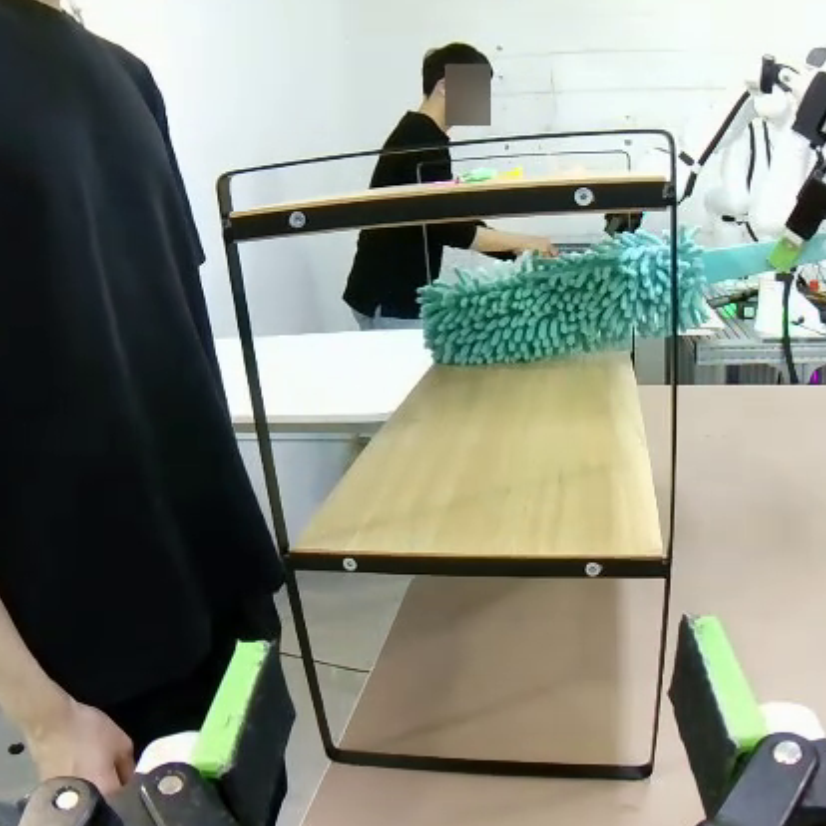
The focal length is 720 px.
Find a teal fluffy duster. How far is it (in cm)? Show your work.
Pixel: (535, 308)
Endpoints: (426, 336), (702, 271)
Span in the image = √((702 - 426)² + (336 - 271)²) = 284 px
Physical span ≈ 26.7 cm
Depth = focal length × physical span / span in the image = 720 × 26.7 / 284 = 67.7 cm
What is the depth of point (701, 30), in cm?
285.6
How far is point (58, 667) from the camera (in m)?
0.49
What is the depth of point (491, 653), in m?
0.54
